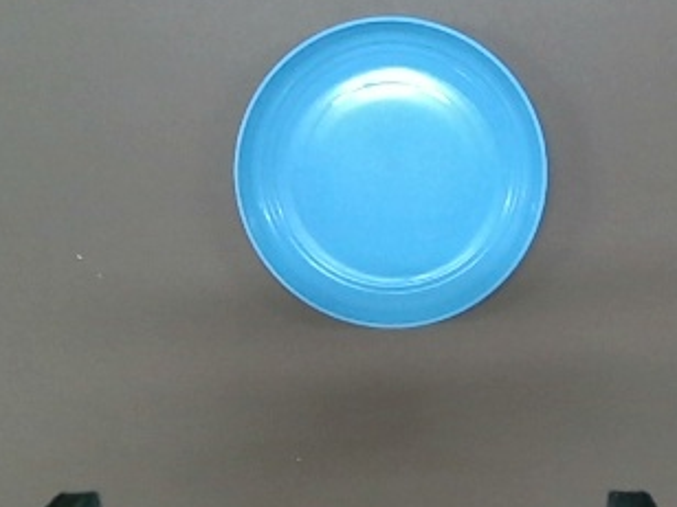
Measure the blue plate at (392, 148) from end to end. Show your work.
Actual span ~ 19.6 cm
Endpoints: (236, 172), (546, 172)
Span in pixels = 546 - 236 = 310 px
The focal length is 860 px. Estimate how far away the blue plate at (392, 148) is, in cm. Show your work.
Depth = focal length * actual span / span in pixels = 860 * 19.6 / 310 = 54.4 cm
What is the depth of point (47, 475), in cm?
58.7
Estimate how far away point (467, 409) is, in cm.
57.9
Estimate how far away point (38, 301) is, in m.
0.574
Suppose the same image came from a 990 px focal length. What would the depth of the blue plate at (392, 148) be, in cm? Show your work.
Depth = focal length * actual span / span in pixels = 990 * 19.6 / 310 = 62.6 cm
